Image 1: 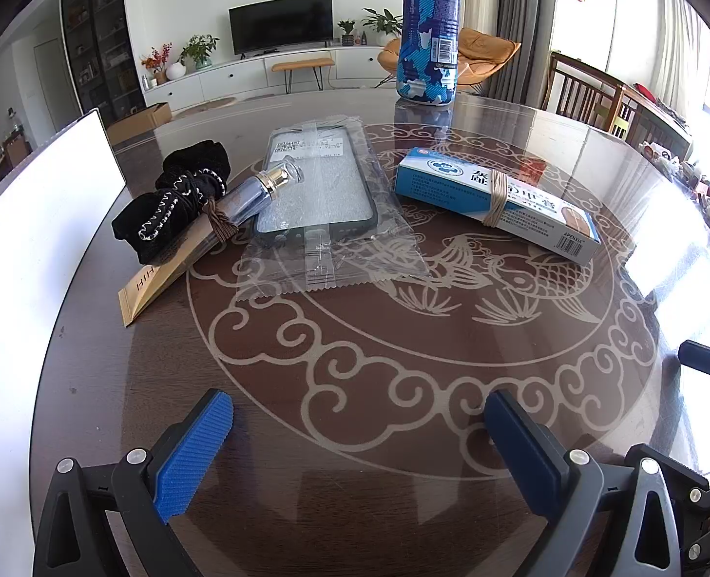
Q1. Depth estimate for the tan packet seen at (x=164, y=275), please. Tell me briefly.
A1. About 14.3 cm.

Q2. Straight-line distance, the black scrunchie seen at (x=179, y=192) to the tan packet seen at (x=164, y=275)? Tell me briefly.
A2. Straight line: 5.4 cm.

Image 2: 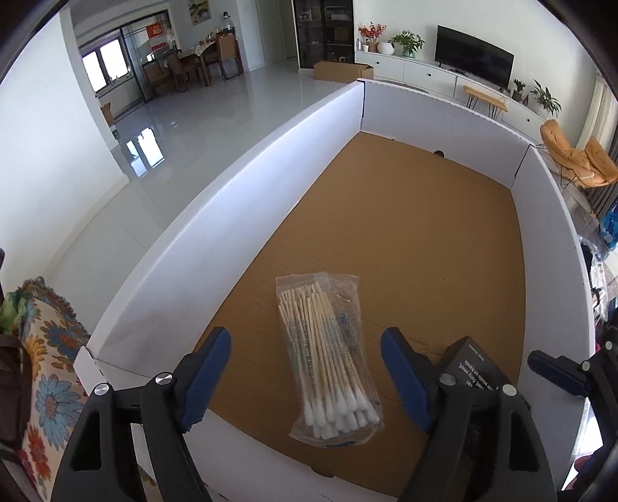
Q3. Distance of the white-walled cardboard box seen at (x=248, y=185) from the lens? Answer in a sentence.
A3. The white-walled cardboard box seen at (x=248, y=185) sits about 17.8 cm away.

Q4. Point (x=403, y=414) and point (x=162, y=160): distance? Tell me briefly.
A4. Straight line: 213.9 cm.

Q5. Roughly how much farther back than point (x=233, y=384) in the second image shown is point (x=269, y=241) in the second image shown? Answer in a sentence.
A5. Point (x=269, y=241) in the second image shown sits 8.1 cm further back.

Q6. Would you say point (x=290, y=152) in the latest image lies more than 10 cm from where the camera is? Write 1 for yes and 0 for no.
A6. 1

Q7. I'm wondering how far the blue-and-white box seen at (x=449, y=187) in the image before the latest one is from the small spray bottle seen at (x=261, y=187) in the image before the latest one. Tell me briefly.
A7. roughly 11.1 cm

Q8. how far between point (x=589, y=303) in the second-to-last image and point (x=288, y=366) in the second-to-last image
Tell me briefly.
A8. Just about 17.3 cm.

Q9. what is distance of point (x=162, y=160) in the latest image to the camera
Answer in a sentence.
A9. It's 159.9 cm away.

